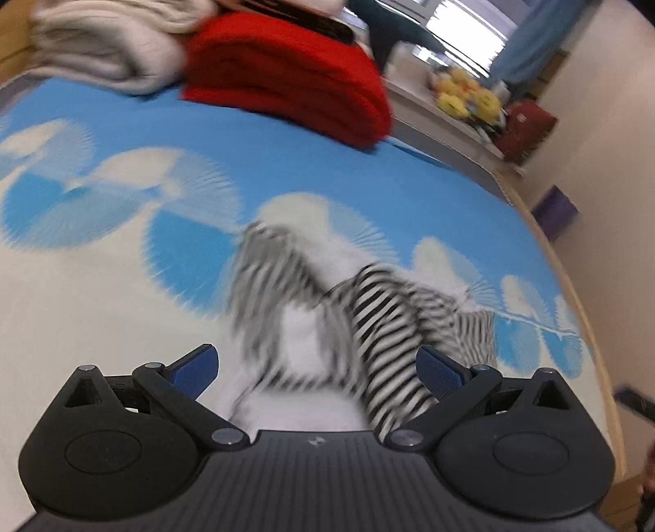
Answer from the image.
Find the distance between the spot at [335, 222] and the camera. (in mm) 556mm.
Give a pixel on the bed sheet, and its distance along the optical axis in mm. [102, 295], 291mm
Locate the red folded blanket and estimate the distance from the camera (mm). [295, 78], 621mm
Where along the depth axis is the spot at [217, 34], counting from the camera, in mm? 515mm.
